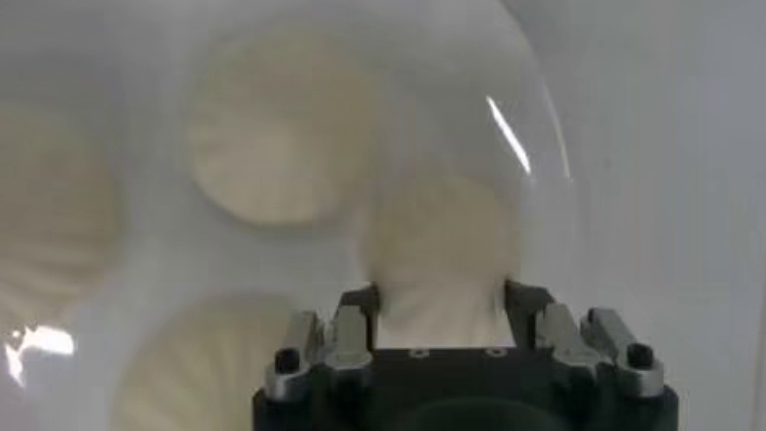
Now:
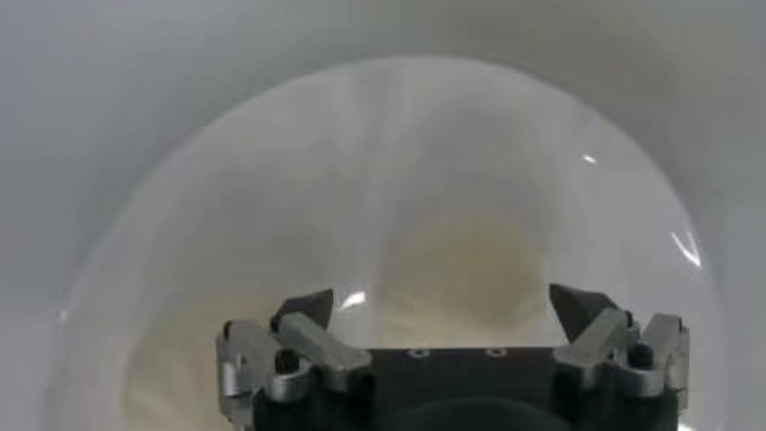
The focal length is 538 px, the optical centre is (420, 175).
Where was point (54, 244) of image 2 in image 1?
out of view
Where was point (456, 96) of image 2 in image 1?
out of view
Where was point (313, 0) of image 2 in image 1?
out of view
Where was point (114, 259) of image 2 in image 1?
out of view
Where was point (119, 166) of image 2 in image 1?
out of view
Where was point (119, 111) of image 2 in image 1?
out of view
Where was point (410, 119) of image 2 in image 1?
out of view
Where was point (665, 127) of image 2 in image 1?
out of view
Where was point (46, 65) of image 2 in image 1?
out of view
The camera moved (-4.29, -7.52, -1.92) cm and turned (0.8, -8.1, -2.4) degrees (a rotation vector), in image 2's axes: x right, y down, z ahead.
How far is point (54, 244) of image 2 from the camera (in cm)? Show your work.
Same point in image 1: out of view, so can't triangulate
Depth ≈ 22.1 cm
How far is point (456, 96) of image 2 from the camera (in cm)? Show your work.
Same point in image 1: out of view, so can't triangulate
Depth ≈ 23.8 cm
